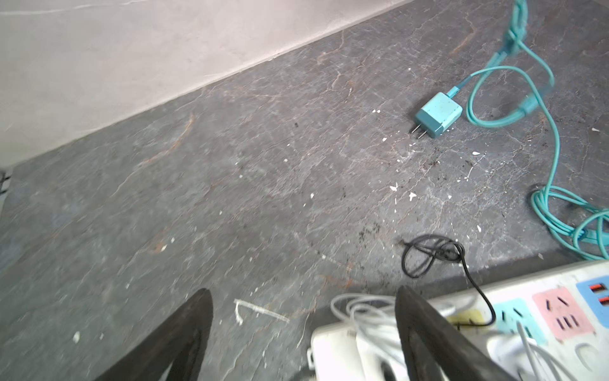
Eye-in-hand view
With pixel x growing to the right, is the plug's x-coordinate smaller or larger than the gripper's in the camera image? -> larger
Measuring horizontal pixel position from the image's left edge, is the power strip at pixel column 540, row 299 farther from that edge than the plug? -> yes
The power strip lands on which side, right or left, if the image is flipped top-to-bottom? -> right
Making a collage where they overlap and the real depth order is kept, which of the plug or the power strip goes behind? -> the plug
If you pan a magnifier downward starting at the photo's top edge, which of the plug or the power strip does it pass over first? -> the plug
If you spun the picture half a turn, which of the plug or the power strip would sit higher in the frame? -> the power strip
